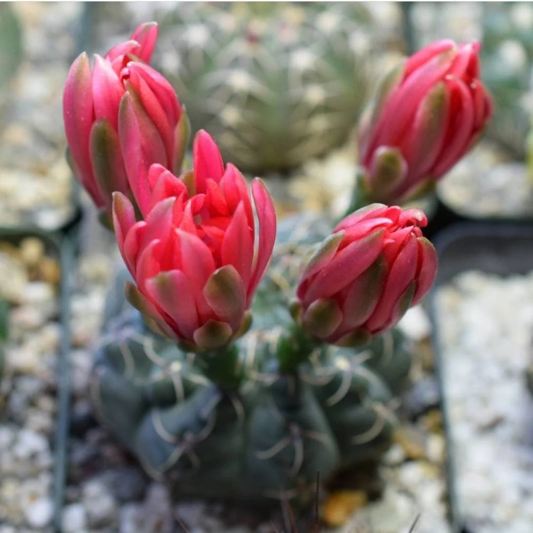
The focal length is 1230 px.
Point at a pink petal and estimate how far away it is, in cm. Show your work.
Location: (81, 122)
Endpoints: (78, 56), (97, 206)
Size in the image = sqrt((97 - 78)^2 + (206 - 56)^2) = 151 px
True size ≈ 2.3 cm
Distance = focal length * true size / size in the image = 1230 * 2.3 / 151 = 18.7 cm
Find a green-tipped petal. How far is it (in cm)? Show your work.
Location: (107, 159)
Endpoints: (100, 119), (109, 203)
Size in the image = sqrt((109 - 100)^2 + (203 - 119)^2) = 84 px
True size ≈ 1.3 cm
Distance = focal length * true size / size in the image = 1230 * 1.3 / 84 = 19.0 cm
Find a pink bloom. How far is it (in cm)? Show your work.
Location: (196, 248)
Endpoints: (193, 345), (202, 131)
Size in the image = sqrt((202 - 193)^2 + (345 - 131)^2) = 214 px
True size ≈ 3.0 cm
Distance = focal length * true size / size in the image = 1230 * 3.0 / 214 = 17.2 cm
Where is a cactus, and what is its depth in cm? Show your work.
Location: (256, 410)
Endpoints: (94, 399), (399, 389)
Size in the image = sqrt((399 - 94)^2 + (399 - 389)^2) = 305 px
True size ≈ 5.7 cm
Distance = focal length * true size / size in the image = 1230 * 5.7 / 305 = 23.0 cm
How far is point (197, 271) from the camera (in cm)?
16.9
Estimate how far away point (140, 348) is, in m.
0.235
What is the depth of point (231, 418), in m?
0.222
